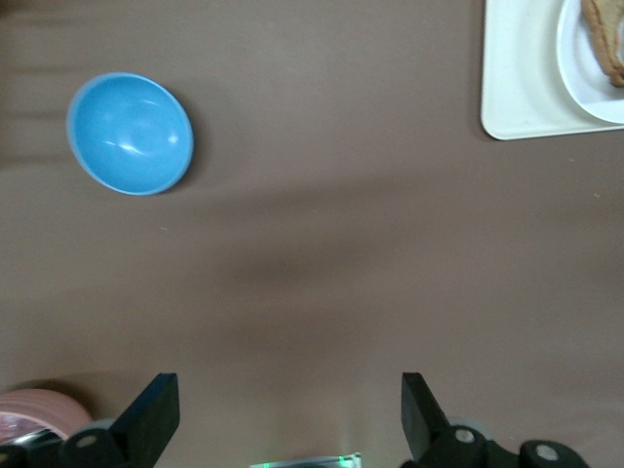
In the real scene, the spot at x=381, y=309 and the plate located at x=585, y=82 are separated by 40.9 cm, point to point.
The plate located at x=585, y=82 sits 48.7 cm from the camera.
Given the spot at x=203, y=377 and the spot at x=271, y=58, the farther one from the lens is the spot at x=203, y=377.
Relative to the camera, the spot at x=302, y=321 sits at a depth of 57.1 cm.
